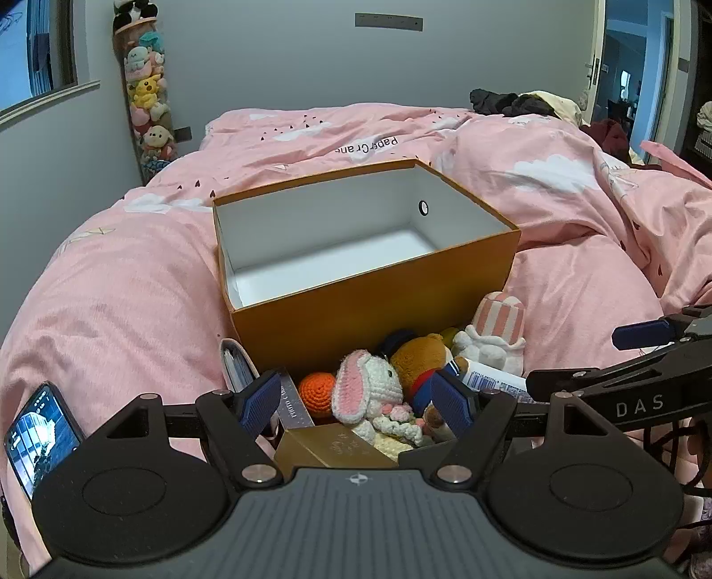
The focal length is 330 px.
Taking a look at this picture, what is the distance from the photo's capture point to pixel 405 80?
1.712 meters

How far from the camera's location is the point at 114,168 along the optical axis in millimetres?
1350

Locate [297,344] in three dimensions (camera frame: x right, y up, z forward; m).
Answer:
(-0.052, -0.042, 0.275)

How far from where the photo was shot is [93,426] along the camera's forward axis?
0.437 feet

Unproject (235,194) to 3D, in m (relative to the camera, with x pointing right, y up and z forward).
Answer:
(-0.151, 0.123, 0.374)

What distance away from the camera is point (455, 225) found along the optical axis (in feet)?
1.380

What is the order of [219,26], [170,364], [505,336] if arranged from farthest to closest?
[219,26] → [505,336] → [170,364]

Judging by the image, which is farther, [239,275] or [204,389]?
[239,275]

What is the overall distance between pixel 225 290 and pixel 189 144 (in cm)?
202.9

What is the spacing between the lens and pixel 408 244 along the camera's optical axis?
1.571 ft

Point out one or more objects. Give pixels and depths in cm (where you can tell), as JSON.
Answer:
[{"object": "pink duvet", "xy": [134, 290], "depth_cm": 21.7}, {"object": "orange box", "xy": [374, 302], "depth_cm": 28.3}, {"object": "phone", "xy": [37, 434]}, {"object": "striped plush", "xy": [493, 331], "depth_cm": 29.7}, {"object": "orange ball", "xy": [317, 388], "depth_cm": 27.1}, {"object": "crocheted rabbit", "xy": [366, 389], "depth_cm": 25.5}]

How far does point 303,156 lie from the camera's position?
0.731 meters

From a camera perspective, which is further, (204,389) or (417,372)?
(417,372)

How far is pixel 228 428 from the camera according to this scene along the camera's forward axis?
75 millimetres

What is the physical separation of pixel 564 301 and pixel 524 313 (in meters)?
0.047

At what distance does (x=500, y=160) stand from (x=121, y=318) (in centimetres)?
50.5

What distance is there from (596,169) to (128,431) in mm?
555

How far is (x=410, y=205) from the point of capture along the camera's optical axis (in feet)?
1.638
